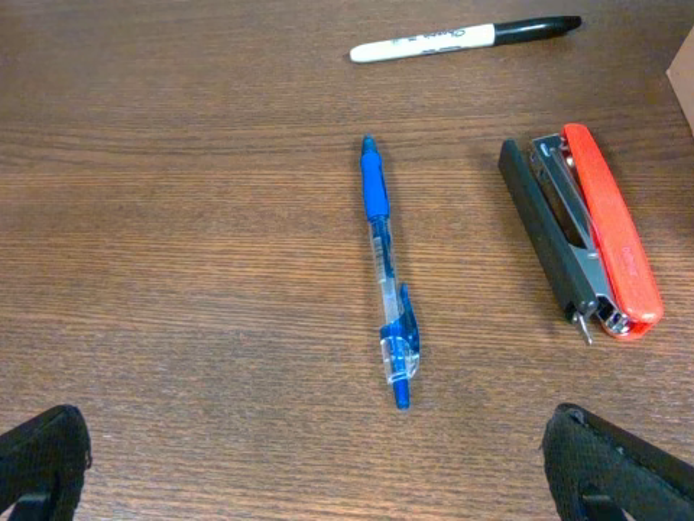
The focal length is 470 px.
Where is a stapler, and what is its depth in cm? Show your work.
Pixel: (563, 188)
Edges: (540, 137), (629, 339)
Apparent size = √((629 − 540)² + (339 − 137)²) = 221 px
Physical size ≈ 10.1 cm
Distance = focal length × physical size ÷ apparent size = 470 × 10.1 ÷ 221 = 21.5 cm
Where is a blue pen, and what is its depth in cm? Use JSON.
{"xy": [399, 339], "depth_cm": 19.3}
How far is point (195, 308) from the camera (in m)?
0.225
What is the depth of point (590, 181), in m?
0.205
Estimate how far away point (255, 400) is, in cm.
19.9
